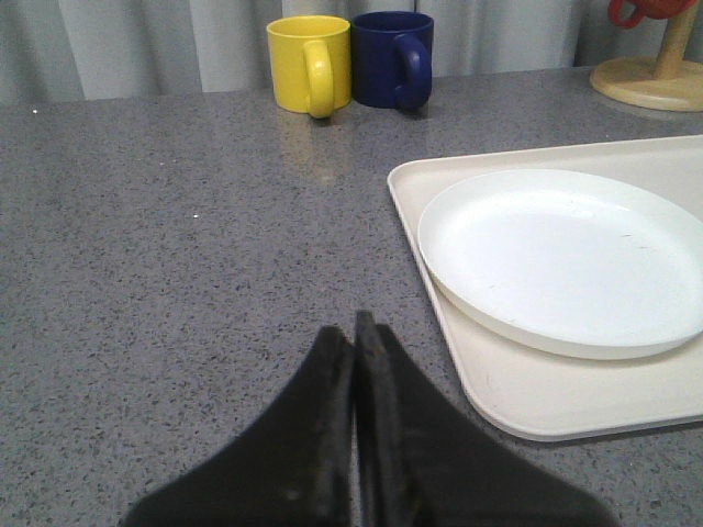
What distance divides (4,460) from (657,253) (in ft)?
1.27

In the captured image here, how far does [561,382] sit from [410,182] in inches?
8.55

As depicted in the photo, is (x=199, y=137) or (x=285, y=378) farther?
(x=199, y=137)

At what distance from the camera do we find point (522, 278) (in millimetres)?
340

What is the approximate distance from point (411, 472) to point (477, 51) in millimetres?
669

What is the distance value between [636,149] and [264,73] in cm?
41.6

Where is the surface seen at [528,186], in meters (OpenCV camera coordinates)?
(0.137, -0.041, 0.419)

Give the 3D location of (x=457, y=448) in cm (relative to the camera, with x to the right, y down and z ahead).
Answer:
(1.3, 2.7, 6.9)

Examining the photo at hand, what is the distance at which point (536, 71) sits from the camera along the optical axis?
666 mm

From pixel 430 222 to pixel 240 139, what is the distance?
0.24 m

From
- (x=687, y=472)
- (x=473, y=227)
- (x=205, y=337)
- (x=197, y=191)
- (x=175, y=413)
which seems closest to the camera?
(x=687, y=472)

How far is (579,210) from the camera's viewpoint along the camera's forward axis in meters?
0.40

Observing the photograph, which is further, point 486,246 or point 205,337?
point 486,246

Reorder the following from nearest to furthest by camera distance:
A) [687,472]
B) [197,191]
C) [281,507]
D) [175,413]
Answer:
1. [281,507]
2. [687,472]
3. [175,413]
4. [197,191]

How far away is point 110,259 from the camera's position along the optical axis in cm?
37.5

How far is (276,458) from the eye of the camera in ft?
0.22

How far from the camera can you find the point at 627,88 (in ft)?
1.88

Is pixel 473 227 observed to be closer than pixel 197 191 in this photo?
Yes

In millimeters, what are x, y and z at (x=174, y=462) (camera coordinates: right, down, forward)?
(-81, 101, 246)

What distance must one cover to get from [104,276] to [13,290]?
5.6 cm

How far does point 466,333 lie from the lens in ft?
1.00

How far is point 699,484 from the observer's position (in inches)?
9.05

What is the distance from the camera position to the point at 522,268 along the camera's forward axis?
13.72 inches
